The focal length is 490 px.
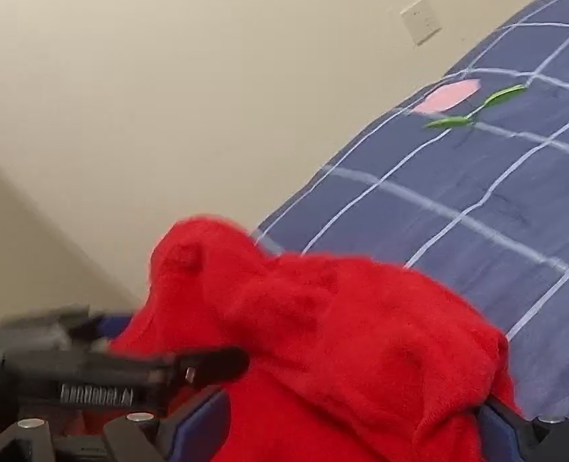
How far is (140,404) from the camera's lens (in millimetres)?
212

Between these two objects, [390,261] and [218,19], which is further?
[218,19]

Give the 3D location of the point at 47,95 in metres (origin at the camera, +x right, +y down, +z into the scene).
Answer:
(-0.477, -0.276, 0.897)

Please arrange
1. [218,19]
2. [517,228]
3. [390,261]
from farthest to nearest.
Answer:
[218,19] > [390,261] > [517,228]

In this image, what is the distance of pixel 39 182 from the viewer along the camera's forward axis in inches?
37.25

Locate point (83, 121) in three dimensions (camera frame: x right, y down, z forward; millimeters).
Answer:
(-410, -225, 941)

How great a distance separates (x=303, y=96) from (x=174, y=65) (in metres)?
0.293

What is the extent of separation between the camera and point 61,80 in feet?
2.944

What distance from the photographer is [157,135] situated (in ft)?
3.309

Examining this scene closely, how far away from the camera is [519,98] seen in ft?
0.940

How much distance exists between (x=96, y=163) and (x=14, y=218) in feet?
0.699

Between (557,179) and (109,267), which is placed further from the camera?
(109,267)

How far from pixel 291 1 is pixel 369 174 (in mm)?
821

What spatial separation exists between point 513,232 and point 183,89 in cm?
88.6

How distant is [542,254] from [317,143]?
37.71 inches

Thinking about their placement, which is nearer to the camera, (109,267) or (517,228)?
(517,228)

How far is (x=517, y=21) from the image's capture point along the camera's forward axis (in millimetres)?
366

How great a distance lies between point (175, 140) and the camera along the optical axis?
1025 millimetres

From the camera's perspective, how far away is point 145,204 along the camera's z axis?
1.045 meters

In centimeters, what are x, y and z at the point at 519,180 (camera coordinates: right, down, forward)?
(12.1, -2.8, 23.8)

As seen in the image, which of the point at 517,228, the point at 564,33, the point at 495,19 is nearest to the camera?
the point at 517,228

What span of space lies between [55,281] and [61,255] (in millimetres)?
62

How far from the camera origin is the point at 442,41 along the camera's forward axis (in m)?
1.153
